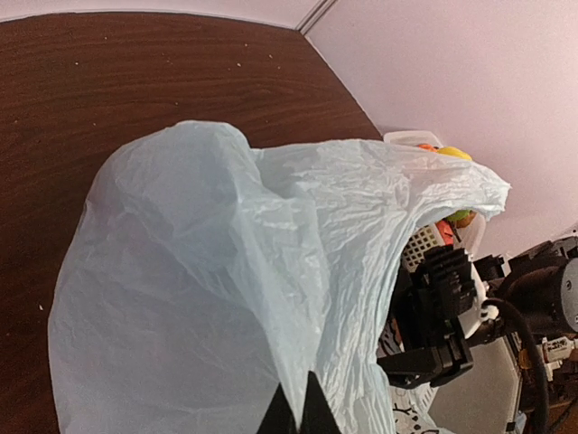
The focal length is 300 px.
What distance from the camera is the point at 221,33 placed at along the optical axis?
49.7 cm

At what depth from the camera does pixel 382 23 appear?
2.100 ft

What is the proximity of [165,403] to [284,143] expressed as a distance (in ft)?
1.270

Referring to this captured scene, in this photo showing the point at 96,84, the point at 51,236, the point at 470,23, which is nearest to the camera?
the point at 51,236

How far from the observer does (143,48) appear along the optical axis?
1.194ft

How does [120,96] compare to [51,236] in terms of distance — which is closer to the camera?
[51,236]

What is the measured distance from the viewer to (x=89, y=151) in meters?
0.264

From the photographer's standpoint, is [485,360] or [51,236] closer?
[51,236]

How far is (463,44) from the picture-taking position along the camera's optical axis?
54.9cm

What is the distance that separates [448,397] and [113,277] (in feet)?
1.827

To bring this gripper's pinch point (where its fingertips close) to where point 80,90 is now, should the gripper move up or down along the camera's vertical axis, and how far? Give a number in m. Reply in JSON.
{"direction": "up", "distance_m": 0.216}

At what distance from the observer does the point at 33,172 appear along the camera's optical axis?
21.6cm

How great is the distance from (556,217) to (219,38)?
0.849 metres

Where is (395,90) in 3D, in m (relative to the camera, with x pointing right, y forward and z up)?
(0.253, 0.700, 0.346)

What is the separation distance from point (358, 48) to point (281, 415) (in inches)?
33.24

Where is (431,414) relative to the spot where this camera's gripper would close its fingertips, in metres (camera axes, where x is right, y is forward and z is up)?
(0.221, 0.308, -0.257)

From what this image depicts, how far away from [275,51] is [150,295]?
57.5 cm

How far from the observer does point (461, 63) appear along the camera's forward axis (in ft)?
1.878

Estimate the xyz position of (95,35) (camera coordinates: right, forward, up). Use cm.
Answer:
(-29.4, 31.6, 27.8)

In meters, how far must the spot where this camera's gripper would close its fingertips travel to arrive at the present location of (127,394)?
0.172

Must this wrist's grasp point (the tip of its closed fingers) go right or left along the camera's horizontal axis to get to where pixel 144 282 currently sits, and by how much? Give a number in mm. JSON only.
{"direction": "left", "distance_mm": 113}

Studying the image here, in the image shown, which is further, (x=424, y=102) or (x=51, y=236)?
(x=424, y=102)

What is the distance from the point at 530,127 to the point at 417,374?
0.654m

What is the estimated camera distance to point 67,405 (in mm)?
156

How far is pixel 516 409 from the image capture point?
63.1 centimetres

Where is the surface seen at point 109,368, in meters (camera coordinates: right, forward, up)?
(-0.142, 0.184, -0.108)

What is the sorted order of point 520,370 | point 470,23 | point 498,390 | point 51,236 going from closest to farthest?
point 51,236, point 470,23, point 498,390, point 520,370
